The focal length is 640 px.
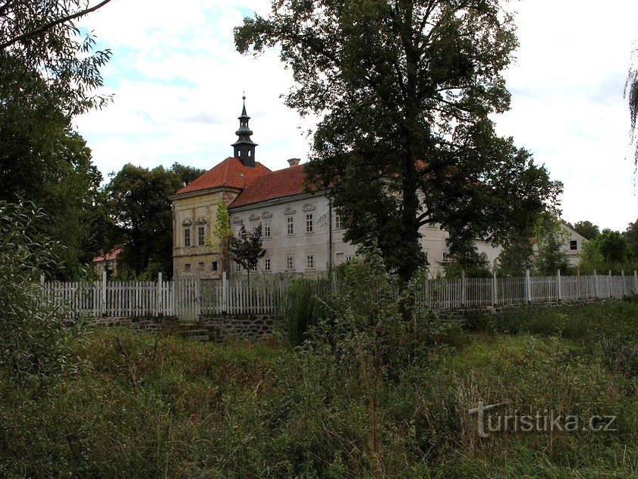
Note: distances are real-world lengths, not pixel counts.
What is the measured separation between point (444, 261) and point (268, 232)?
15327mm

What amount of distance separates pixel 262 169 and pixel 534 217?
141ft

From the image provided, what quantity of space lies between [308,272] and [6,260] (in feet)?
134

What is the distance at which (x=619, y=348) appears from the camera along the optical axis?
9.82m

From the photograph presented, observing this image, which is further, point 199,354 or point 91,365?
point 199,354

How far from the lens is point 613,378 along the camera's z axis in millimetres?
7864

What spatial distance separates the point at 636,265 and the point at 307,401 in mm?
32479

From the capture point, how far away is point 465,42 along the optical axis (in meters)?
20.7

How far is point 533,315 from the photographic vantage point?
2195 cm

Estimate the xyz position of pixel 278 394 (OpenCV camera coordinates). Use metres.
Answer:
(-0.48, 1.81, 7.55)

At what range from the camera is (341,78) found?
21631 millimetres

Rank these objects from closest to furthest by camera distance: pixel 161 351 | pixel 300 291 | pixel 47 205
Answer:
pixel 161 351 → pixel 300 291 → pixel 47 205

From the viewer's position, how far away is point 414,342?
828cm

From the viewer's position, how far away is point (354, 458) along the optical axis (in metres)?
5.96

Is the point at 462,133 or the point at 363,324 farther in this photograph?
the point at 462,133

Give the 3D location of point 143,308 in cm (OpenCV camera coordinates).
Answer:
(-506, 199, 1838)

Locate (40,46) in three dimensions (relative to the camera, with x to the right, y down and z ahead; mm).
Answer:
(-3530, -2443, 8016)

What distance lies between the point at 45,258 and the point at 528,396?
5.15 metres

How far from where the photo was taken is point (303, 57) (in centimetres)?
2256

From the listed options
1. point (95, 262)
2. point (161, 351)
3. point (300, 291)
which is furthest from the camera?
point (95, 262)

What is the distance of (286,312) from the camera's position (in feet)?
55.2

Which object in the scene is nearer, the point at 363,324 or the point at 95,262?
the point at 363,324

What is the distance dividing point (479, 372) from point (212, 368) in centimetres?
616
